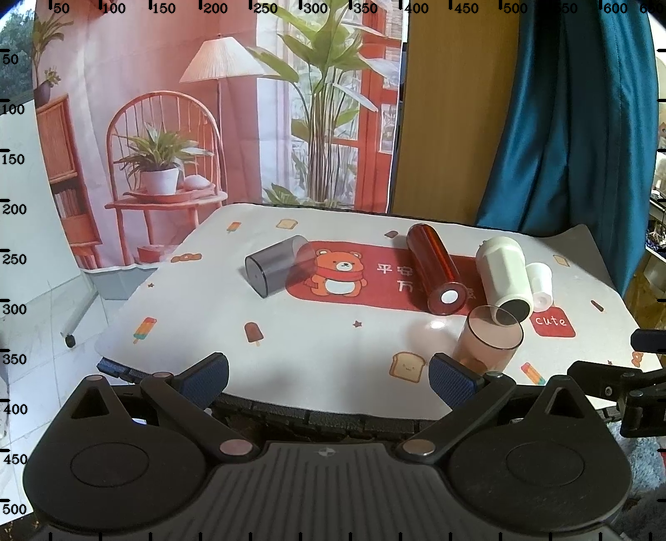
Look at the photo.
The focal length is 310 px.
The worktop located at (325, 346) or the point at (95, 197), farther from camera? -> The point at (95, 197) sits farther back.
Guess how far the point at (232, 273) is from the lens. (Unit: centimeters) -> 51.2 centimeters, roughly.
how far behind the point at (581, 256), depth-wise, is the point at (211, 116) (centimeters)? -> The gap is 15.3 centimeters.
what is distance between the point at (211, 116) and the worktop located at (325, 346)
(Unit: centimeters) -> Roughly 72.6 centimeters.
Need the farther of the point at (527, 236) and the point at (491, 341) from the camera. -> The point at (527, 236), by depth.
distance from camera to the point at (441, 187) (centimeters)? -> About 77.7 centimeters from the camera.
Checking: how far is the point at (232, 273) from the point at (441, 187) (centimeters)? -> Close to 58.7 centimeters.
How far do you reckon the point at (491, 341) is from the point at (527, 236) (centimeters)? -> Roughly 54.0 centimeters in a straight line.
